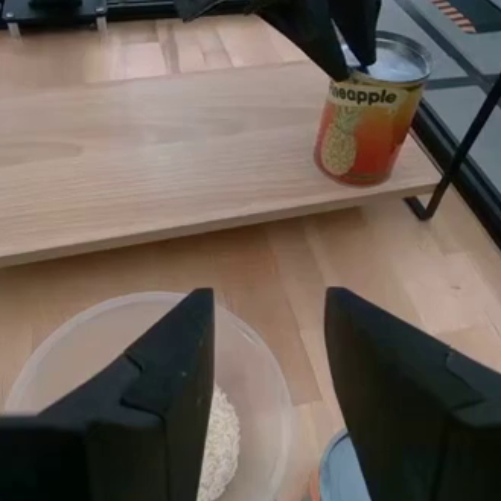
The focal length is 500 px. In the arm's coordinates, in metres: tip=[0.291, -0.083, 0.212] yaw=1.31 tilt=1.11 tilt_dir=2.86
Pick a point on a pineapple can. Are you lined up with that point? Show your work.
Pineapple can: pixel (369, 107)
Going straight down, the gripper lands: below the picture
Gap right in the picture ≈ 0.089 m
Gap up in the picture ≈ 0.243 m
Picture right, in the arm's axes = (cos(yaw), sin(yaw)) = (cos(1.31), sin(1.31)) = (0.258, 0.966)
Picture up, in the arm's axes = (-sin(yaw), cos(yaw)) = (-0.966, 0.258)
Move = gap right × picture right + gap up × picture up = 0.089 × (0.258, 0.966) + 0.243 × (-0.966, 0.258) = (-0.212, 0.149) m
Target = tip + move = (0.291, -0.083) + (-0.212, 0.149) = (0.079, 0.066) m
Length of the move = √((-0.212)² + 0.149²) = 0.259 m
Lined up (within 0.02 m)? 0.259 ≥ 0.02, so no
